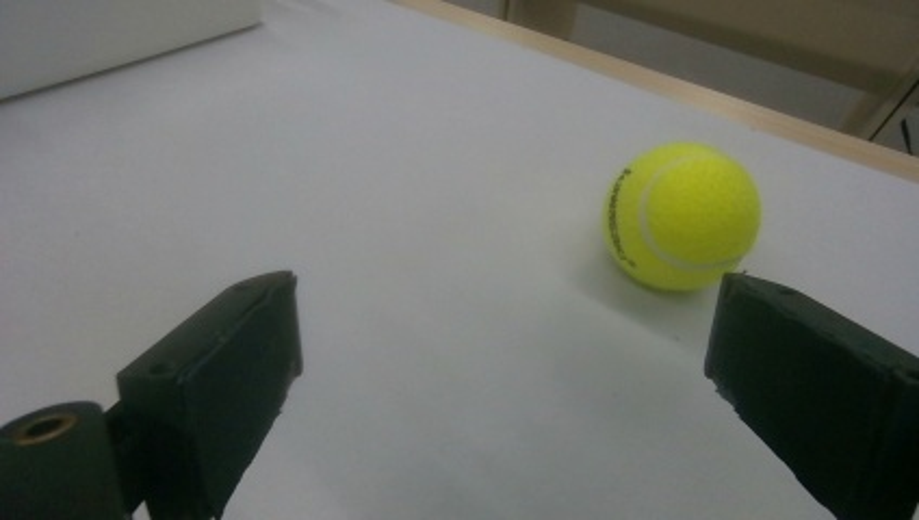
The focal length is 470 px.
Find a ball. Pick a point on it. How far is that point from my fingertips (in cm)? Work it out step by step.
Where the fingertips would meet: pixel (496, 287), depth ~ 11.2 cm
Ball: pixel (681, 217), depth ~ 19.1 cm
Ahead = object depth - fingertip depth = 19.1 - 11.2 = 7.9 cm
Right of the fingertips ~ 8.2 cm
Down from the fingertips ~ -2.4 cm
Distance = sqrt(ahead**2 + right**2 + down**2) = sqrt(7.9**2 + 8.2**2 + (-2.4)**2) = 11.6 cm
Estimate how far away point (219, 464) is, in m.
0.065
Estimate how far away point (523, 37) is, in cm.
48.2
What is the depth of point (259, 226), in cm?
24.3
